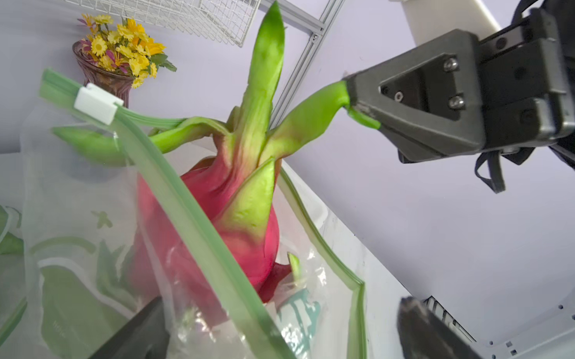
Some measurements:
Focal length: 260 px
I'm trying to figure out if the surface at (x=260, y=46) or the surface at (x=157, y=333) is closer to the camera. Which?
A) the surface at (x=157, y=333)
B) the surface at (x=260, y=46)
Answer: A) the surface at (x=157, y=333)
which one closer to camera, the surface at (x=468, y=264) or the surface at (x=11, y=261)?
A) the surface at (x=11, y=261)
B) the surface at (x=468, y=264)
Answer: A) the surface at (x=11, y=261)
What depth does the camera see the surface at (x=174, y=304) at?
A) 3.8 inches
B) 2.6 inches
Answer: A) 3.8 inches
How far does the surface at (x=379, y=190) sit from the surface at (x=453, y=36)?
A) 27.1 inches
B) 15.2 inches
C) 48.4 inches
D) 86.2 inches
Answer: A) 27.1 inches
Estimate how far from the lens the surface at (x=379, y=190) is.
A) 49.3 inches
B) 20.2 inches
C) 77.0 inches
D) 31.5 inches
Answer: D) 31.5 inches
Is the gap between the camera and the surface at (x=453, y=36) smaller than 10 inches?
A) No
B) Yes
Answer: B) Yes
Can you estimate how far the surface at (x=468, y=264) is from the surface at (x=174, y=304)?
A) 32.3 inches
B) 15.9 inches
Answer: A) 32.3 inches
